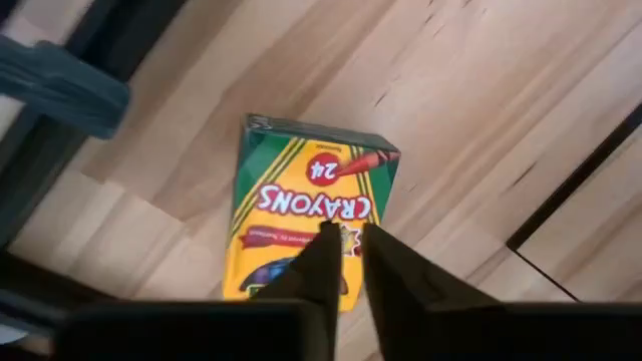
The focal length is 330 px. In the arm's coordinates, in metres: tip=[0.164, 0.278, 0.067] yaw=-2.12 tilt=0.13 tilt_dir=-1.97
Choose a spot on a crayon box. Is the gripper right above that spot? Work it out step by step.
Crayon box: pixel (315, 169)
Going straight down, the gripper lands at: (332, 191)
Error right in the picture ≈ -0.008 m
Error up in the picture ≈ 0.011 m
Picture right, in the arm's axes = (cos(yaw), sin(yaw)) = (cos(-2.12), sin(-2.12)) = (-0.522, -0.853)
Picture up, in the arm's axes = (-sin(yaw), cos(yaw)) = (0.853, -0.522)
Move = error right × picture right + error up × picture up = -0.008 × (-0.522, -0.853) + 0.011 × (0.853, -0.522) = (0.014, 0.001) m
Goal = tip + move = (0.164, 0.278) + (0.014, 0.001) = (0.178, 0.279) m
Length of the move = √(0.014² + 0.001²) = 0.014 m
Lined up (within 0.02 m)? 0.014 < 0.02, so yes
